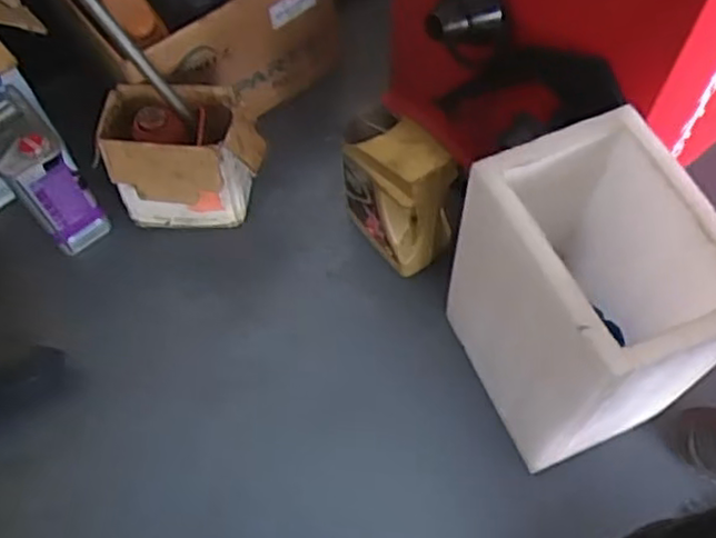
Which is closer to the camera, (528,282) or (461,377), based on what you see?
(528,282)

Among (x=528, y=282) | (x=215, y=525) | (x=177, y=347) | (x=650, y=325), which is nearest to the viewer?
(x=528, y=282)

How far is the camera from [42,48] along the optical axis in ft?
3.78

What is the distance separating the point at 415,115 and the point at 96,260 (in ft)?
1.96

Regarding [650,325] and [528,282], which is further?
[650,325]

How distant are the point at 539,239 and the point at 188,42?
67.9 cm

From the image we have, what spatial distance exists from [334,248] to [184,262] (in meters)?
0.27

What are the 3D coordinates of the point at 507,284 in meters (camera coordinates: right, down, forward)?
(0.176, 0.018, 0.864)

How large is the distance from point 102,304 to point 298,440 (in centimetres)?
39.2

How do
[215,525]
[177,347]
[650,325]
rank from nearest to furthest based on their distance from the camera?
[650,325] → [215,525] → [177,347]

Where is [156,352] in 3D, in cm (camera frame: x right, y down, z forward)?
(-32.5, 13.5, 118.5)

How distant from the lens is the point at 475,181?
0.86 m

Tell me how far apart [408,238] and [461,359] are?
212 mm

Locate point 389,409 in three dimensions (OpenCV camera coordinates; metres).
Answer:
(0.049, 0.219, 1.147)

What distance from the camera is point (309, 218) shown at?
1.34 metres

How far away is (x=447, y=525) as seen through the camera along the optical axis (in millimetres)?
1045

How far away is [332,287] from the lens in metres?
1.25

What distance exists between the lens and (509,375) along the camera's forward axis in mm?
967

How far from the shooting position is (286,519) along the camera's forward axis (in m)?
1.07

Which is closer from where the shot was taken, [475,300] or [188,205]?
[475,300]

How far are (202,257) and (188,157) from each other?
0.798 ft

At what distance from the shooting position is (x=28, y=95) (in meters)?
1.13

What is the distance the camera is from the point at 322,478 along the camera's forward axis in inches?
42.96
